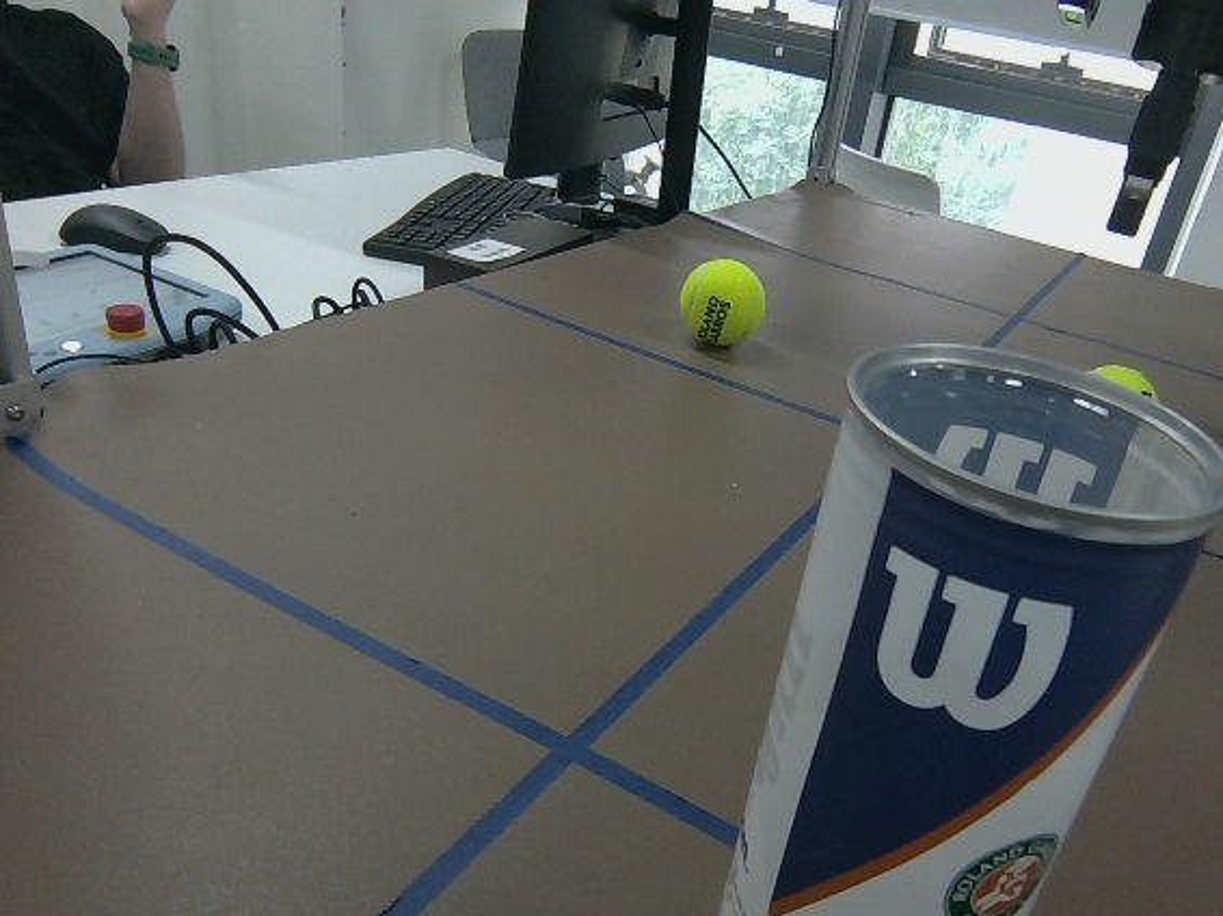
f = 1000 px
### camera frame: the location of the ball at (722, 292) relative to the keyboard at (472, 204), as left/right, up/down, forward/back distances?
32.9 centimeters to the right, 26.2 centimeters down, 60.4 centimeters back

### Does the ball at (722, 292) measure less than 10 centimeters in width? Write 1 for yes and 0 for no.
1

